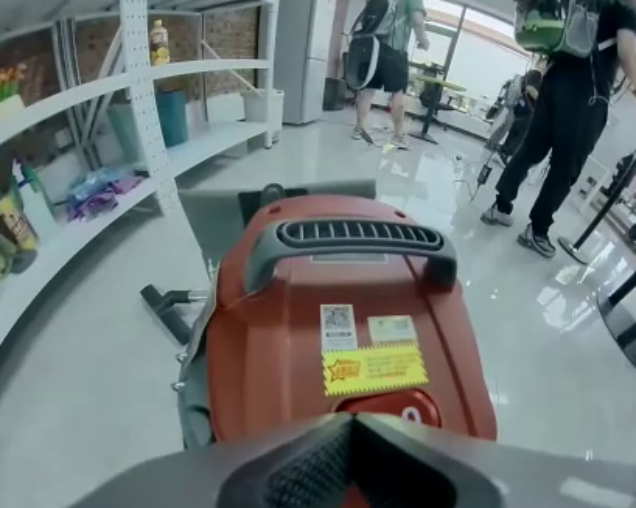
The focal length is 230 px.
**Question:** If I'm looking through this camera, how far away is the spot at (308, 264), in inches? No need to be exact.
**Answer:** The depth of the spot at (308, 264) is 6in.

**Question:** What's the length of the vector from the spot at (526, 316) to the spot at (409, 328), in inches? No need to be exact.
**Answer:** The spot at (409, 328) lies at a distance from the spot at (526, 316) of about 37in.

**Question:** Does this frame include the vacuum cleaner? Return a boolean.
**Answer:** true

